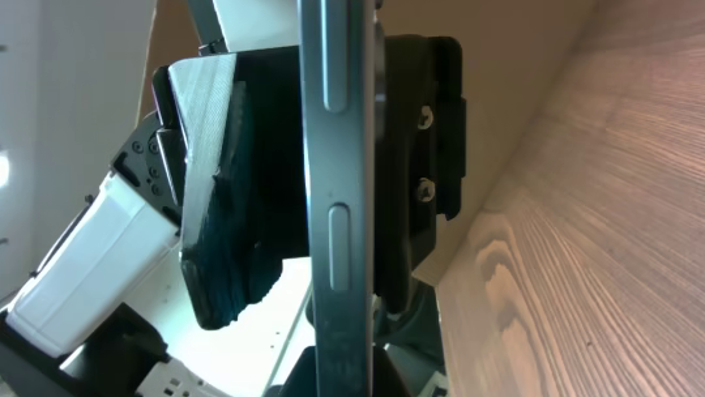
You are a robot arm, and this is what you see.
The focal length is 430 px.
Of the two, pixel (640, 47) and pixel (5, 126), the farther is pixel (5, 126).
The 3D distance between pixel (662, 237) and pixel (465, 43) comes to 51.4 cm.
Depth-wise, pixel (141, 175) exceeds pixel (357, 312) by 18.0 cm.
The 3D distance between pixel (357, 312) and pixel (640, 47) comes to 60.9 cm.
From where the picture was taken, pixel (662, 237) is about 35.3 cm away.
